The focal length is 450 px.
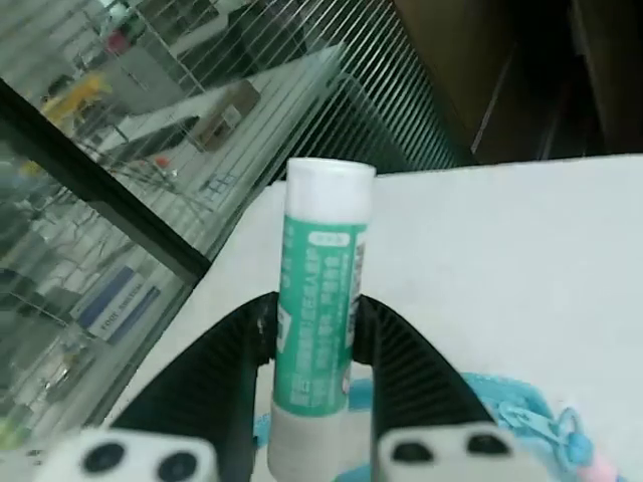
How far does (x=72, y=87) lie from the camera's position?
0.654 meters

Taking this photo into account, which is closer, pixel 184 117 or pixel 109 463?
pixel 109 463

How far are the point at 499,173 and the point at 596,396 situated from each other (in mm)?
264

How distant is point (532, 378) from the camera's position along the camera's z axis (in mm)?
344

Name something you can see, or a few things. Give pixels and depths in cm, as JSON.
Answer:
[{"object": "glue stick", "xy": [319, 302], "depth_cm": 12.4}]

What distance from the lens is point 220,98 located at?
2.677 feet

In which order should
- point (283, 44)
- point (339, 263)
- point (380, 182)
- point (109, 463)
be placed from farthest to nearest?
point (283, 44)
point (380, 182)
point (339, 263)
point (109, 463)

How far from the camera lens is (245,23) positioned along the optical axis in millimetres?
840

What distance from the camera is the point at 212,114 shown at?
805 mm

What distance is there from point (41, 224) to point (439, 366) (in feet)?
2.260

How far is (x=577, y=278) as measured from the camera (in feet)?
1.236

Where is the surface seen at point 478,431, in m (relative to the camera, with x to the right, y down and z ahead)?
(0.026, 0.033, 0.080)

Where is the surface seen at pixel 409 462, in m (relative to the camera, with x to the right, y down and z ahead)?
(0.013, 0.036, 0.074)

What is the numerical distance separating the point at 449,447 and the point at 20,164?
709 mm

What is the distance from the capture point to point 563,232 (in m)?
0.412

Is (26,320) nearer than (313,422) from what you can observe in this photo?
No

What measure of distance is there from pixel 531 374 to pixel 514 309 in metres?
0.060

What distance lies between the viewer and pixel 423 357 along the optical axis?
10.5 cm
